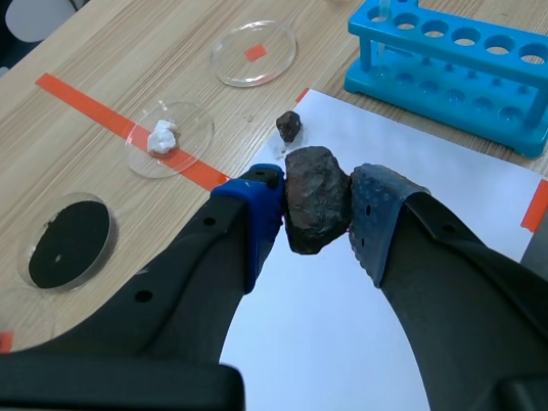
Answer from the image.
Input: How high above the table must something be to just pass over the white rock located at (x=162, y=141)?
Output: Around 0.6 in.
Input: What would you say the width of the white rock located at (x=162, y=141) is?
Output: Around 1.0 in.
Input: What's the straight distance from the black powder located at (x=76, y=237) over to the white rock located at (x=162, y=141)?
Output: Around 4.5 in.
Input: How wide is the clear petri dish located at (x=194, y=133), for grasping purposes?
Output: Around 3.5 in.
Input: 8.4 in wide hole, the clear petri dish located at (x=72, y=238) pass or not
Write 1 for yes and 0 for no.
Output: 1
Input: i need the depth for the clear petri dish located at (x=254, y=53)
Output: Around 16.7 in.
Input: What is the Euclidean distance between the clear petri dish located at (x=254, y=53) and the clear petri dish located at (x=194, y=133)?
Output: Around 4.4 in.
